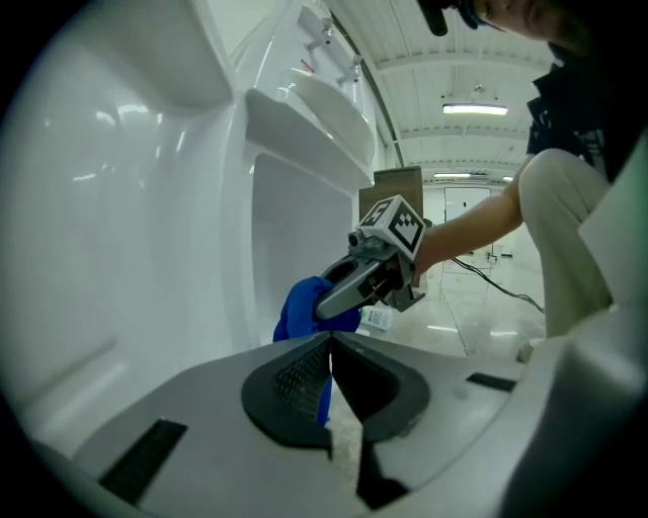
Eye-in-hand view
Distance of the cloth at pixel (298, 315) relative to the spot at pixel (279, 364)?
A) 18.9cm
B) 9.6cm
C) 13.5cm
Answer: B
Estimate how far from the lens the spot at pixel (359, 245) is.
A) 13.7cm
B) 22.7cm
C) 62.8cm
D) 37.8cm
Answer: B
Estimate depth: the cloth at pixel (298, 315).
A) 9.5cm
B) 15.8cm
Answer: B
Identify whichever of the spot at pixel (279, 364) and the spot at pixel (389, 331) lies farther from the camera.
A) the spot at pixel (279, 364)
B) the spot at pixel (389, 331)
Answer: B
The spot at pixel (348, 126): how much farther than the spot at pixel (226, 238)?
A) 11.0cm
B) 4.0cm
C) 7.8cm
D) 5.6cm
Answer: C
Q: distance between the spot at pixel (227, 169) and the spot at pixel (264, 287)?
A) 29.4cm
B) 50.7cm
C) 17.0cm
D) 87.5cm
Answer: A
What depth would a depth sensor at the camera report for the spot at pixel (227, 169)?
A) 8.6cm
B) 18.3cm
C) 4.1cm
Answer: A
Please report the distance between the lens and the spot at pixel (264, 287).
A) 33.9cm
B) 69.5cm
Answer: A
